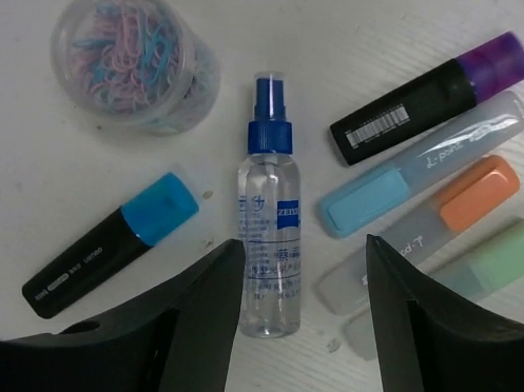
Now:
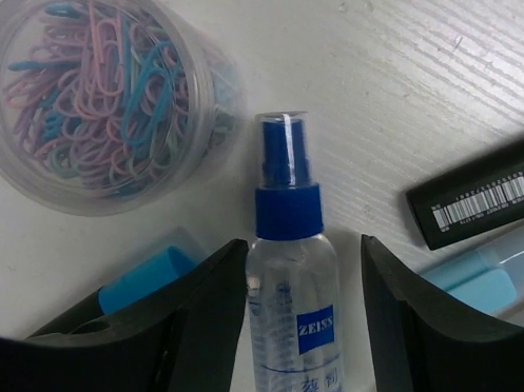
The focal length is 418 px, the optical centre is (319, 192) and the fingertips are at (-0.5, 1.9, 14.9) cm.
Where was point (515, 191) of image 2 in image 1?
[399, 117]
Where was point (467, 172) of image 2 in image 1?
[367, 108]
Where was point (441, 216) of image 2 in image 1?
[352, 138]
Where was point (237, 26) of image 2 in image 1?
[213, 27]
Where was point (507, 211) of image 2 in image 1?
[395, 131]
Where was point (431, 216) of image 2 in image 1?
[345, 138]
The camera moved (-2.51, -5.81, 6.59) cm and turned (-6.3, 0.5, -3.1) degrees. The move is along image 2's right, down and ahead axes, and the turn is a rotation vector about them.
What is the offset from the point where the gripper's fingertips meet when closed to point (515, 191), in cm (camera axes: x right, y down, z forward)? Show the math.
In image 1: (399, 117)
Lens distortion: small
Corrected for the turn = (399, 117) rotated by (6.3, -0.5, 3.1) degrees = (403, 73)
Disparity in y = 73 − 191 = -118 px
Pixels from centre = 73 − 192 = -119 px
Depth = (focal length × move down − pixels from centre × move ahead) ÷ disparity = (418 × (-5.81) − (-119) × 6.59) ÷ (-118) = (-2428.58 − (-784.21)) ÷ (-118) = -1644.37 ÷ (-118) = 13.9 cm
Right of the camera = (x − centre x) × depth ÷ focal length = (515 − 319) × 13.9 ÷ 418 = 6.5 cm
Down from the camera = (y − centre y) × depth ÷ focal length = (191 − 192) × 13.9 ÷ 418 = 0.0 cm
Offset = (right, down, depth) − fingertips = (6.5, 0.0, 13.9) − (-0.5, 1.9, 14.9) = (7.0, -1.9, -1.0) cm
Between the fingers? no
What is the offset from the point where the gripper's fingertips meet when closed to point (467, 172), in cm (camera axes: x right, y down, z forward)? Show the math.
In image 1: (367, 108)
Lens distortion: small
Corrected for the turn = (367, 108) rotated by (6.3, -0.5, 3.1) degrees = (370, 62)
Disparity in y = 62 − 172 = -110 px
Pixels from centre = 62 − 192 = -130 px
Depth = (focal length × move down − pixels from centre × move ahead) ÷ disparity = (418 × (-5.81) − (-130) × 6.59) ÷ (-110) = (-2428.58 − (-856.7)) ÷ (-110) = -1571.88 ÷ (-110) = 14.3 cm
Right of the camera = (x − centre x) × depth ÷ focal length = (467 − 319) × 14.3 ÷ 418 = 5.1 cm
Down from the camera = (y − centre y) × depth ÷ focal length = (172 − 192) × 14.3 ÷ 418 = -0.7 cm
Offset = (right, down, depth) − fingertips = (5.1, -0.7, 14.3) − (-0.5, 1.9, 14.9) = (5.6, -2.6, -0.6) cm
Between the fingers? no
